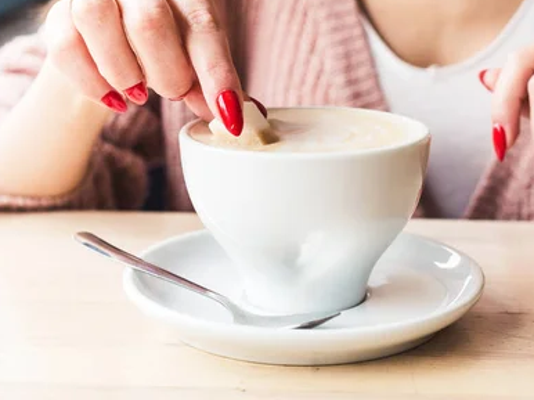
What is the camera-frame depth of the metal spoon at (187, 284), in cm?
51.3
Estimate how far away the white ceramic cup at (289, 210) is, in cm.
49.8
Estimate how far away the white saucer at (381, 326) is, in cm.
52.3
